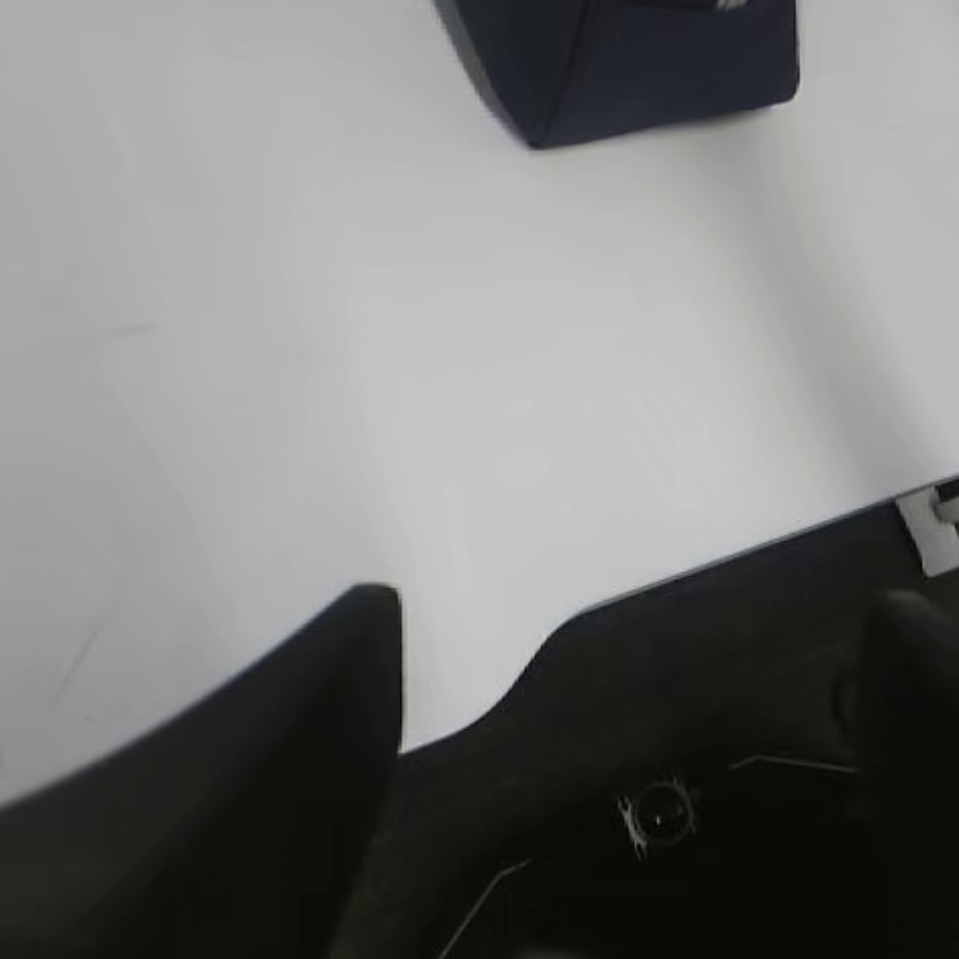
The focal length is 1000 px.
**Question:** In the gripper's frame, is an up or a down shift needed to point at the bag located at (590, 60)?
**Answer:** up

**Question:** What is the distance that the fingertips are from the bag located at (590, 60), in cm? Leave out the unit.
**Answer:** 33.2

